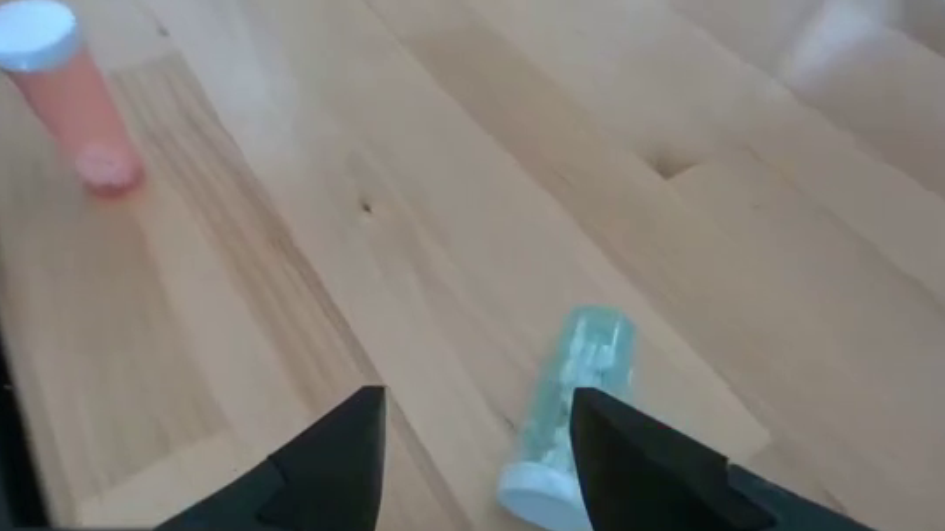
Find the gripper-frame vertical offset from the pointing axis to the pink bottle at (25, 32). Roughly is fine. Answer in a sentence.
You'd move 7 centimeters up.

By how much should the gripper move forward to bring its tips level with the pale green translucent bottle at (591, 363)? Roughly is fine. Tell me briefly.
5 centimeters.

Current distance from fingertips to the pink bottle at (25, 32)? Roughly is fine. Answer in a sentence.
I'd put it at 17 centimeters.

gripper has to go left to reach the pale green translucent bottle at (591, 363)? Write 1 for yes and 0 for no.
0

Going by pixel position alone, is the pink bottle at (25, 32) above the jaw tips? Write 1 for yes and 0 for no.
1.

